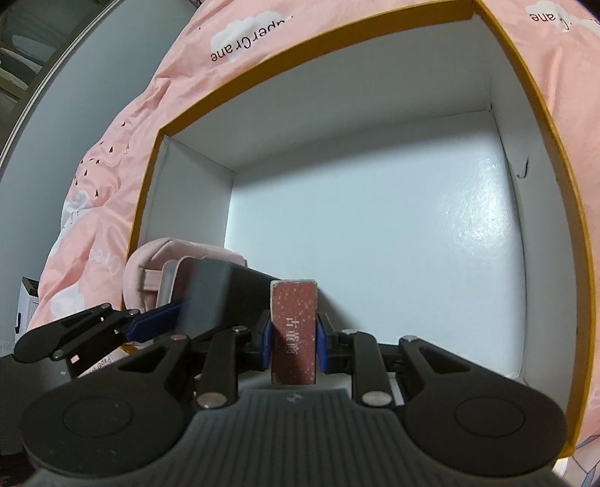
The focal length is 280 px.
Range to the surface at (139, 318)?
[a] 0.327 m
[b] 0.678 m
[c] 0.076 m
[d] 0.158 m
d
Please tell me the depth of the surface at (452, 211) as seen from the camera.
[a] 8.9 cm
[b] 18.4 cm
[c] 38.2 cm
b
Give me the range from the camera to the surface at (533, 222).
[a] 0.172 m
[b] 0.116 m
b
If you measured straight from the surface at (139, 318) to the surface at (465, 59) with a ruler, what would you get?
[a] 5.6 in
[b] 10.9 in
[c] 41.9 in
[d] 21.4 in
b
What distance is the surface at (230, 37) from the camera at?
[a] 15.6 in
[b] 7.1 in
a
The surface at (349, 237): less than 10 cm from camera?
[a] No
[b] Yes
a
